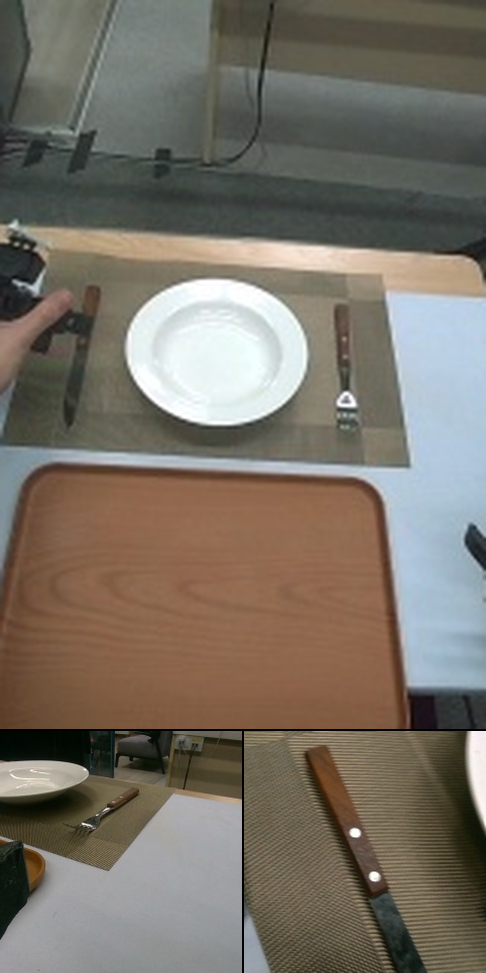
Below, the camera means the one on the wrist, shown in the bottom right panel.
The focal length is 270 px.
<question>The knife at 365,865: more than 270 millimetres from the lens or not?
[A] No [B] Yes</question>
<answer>A</answer>
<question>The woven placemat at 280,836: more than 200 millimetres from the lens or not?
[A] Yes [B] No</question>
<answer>B</answer>
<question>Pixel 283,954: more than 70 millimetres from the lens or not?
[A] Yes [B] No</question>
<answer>A</answer>
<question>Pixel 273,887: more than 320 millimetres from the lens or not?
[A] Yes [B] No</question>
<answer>B</answer>
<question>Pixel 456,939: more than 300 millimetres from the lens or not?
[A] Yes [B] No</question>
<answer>B</answer>
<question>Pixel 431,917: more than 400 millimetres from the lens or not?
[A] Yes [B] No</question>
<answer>B</answer>
